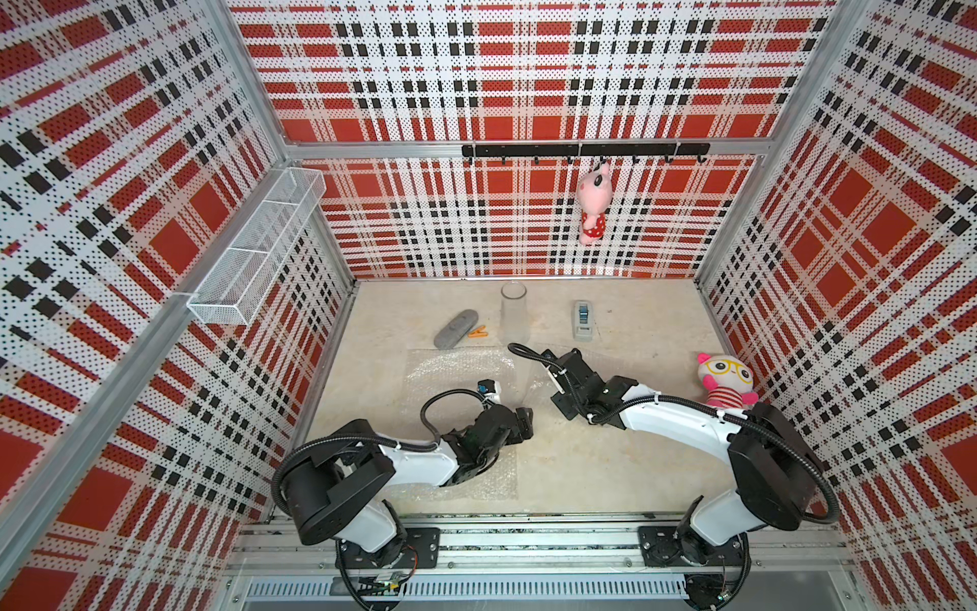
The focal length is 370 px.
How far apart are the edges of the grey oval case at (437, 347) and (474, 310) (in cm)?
16.3
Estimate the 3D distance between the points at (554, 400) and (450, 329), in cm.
41.1
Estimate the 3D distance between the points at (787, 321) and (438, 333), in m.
0.894
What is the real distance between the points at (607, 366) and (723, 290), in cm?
48.3
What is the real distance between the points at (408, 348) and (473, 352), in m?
0.194
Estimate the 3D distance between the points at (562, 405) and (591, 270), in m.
0.622
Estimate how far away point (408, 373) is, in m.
1.008
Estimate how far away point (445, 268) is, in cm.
126.9
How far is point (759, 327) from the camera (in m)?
0.997
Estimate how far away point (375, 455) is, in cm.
49.3
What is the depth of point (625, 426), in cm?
61.2
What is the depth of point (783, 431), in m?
0.460
